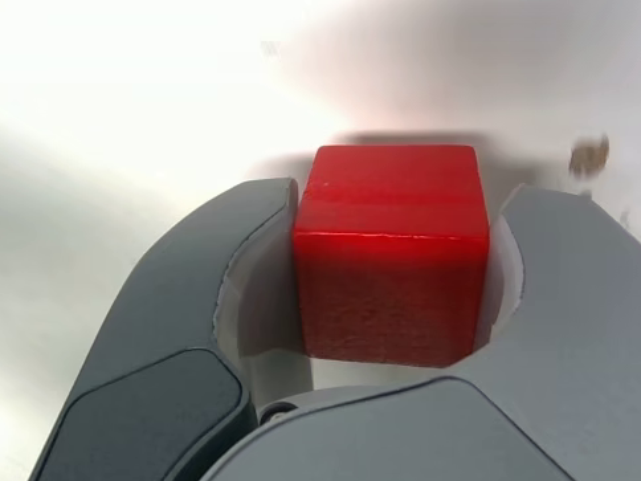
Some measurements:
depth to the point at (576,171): 16 centimetres
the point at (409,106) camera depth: 15 centimetres
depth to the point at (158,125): 17 centimetres
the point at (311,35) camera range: 14 centimetres
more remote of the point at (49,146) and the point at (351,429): the point at (49,146)
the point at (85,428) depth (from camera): 7 centimetres
